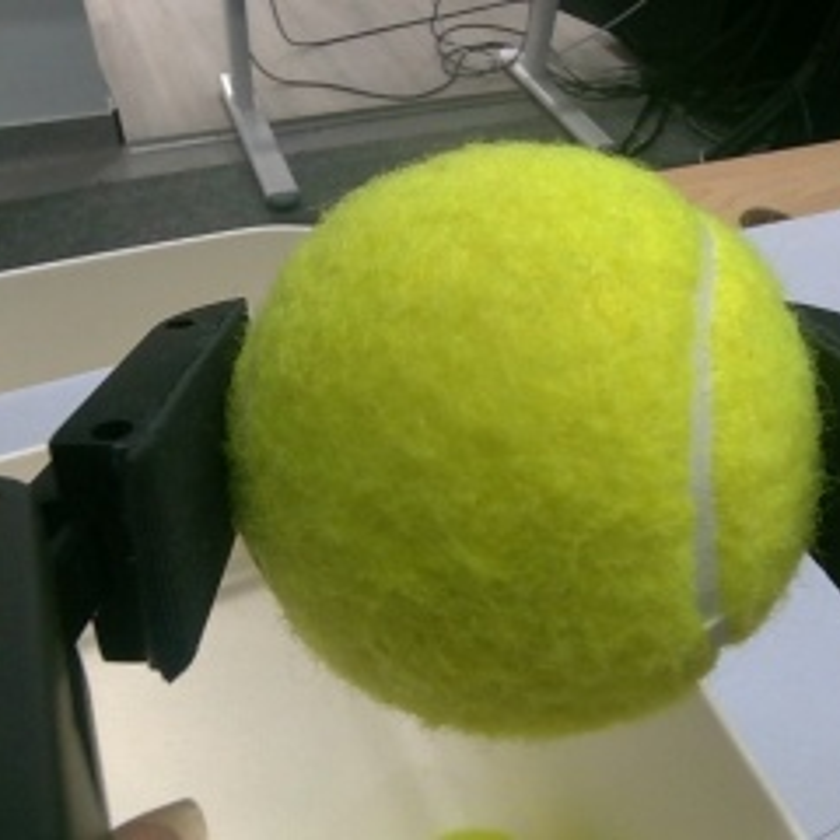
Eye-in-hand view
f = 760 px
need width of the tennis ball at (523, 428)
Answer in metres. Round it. 0.07 m
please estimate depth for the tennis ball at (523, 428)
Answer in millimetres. 71 mm
